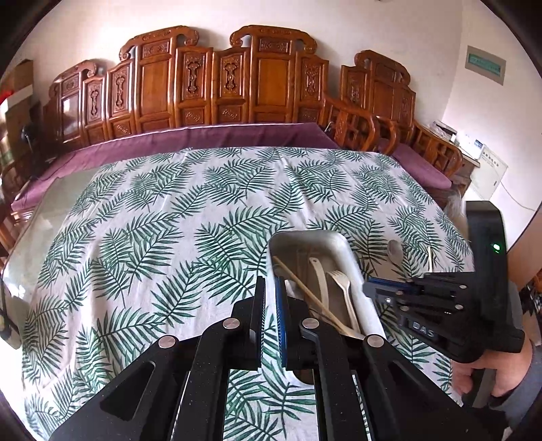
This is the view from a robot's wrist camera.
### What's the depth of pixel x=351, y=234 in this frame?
Approx. 39.2 centimeters.

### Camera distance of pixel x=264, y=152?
Approx. 59.1 centimeters.

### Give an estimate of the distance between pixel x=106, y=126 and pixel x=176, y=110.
Approx. 50.5 centimeters.

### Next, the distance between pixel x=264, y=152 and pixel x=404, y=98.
Approx. 141.4 centimeters.

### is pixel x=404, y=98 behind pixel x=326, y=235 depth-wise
Yes.

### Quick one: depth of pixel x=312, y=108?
Approx. 112.3 centimeters.

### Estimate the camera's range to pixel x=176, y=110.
Approx. 97.9 centimeters.

